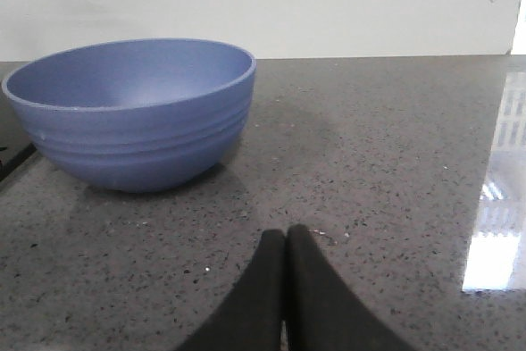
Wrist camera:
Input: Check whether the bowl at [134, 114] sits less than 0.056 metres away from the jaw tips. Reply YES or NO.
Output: NO
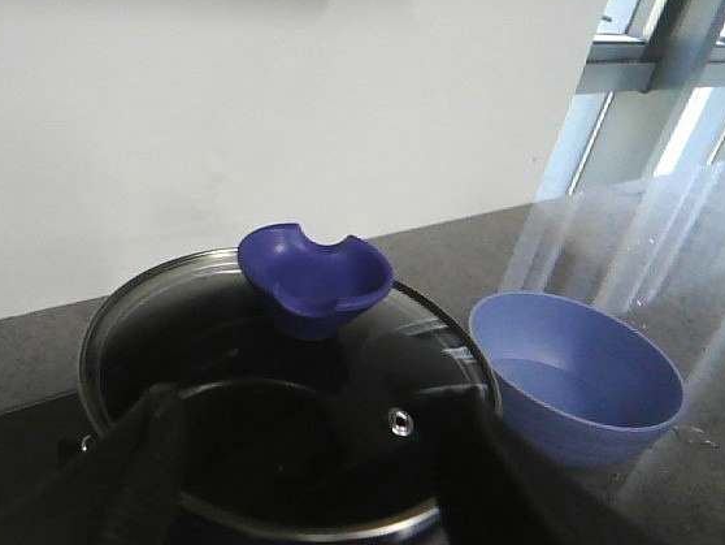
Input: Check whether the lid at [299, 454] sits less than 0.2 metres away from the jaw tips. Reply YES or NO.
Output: YES
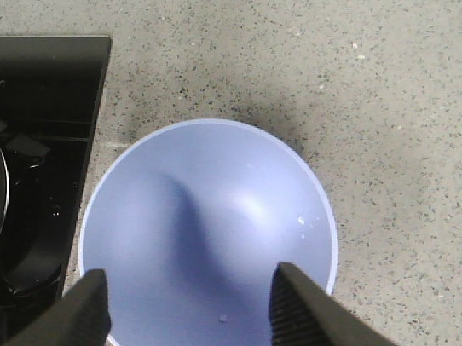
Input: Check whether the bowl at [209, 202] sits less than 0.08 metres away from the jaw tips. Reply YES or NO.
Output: NO
